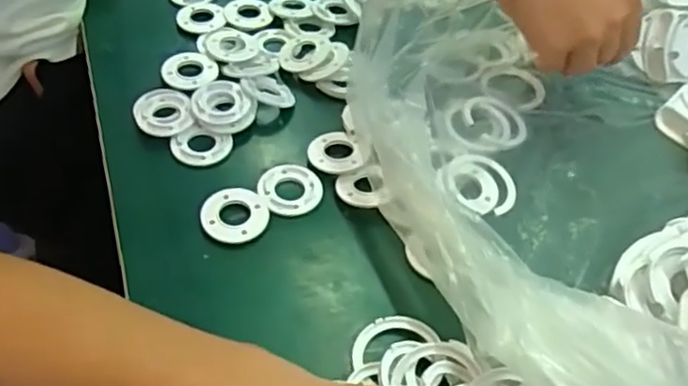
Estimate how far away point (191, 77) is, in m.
0.539
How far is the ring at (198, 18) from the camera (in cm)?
59.3
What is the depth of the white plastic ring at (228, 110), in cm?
50.6
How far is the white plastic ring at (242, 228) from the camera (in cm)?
44.4
